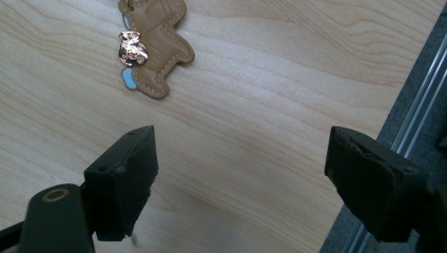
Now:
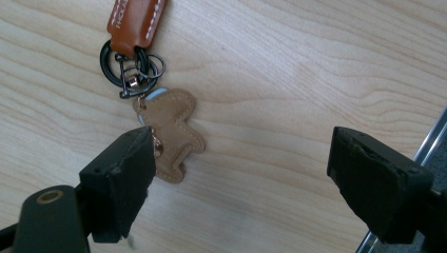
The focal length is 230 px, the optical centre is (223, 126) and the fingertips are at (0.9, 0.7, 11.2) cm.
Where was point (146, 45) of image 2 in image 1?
out of view
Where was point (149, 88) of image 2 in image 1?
out of view
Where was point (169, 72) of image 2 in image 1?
out of view
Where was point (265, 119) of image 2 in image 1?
[255, 38]
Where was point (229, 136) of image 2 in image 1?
[218, 52]
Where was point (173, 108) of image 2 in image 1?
[163, 11]
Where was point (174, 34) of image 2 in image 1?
out of view
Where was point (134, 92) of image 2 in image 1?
out of view
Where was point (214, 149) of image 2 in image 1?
[202, 65]
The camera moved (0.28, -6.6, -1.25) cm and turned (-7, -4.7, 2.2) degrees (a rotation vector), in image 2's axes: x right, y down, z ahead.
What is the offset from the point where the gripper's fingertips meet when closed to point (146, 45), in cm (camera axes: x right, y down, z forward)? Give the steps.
Match in image 1: out of view, so can't triangulate
Depth: about 11.9 cm
Right of the camera = (x - centre x) * depth / focal length = (146 - 223) * 11.9 / 230 = -4.0 cm
Down from the camera = (y - centre y) * depth / focal length = (45 - 126) * 11.9 / 230 = -4.2 cm
Offset = (right, down, depth) - fingertips = (-4.0, -4.2, 11.9) - (0.9, 0.7, 11.2) = (-4.9, -4.9, 0.7) cm
Between the fingers? no
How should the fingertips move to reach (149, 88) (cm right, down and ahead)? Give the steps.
Match in image 1: out of view, so can't triangulate
Depth: about 12.6 cm
Right of the camera = (x - centre x) * depth / focal length = (149 - 223) * 12.6 / 230 = -4.1 cm
Down from the camera = (y - centre y) * depth / focal length = (88 - 126) * 12.6 / 230 = -2.1 cm
Offset = (right, down, depth) - fingertips = (-4.1, -2.1, 12.6) - (0.9, 0.7, 11.2) = (-5.0, -2.8, 1.4) cm
Between the fingers? no
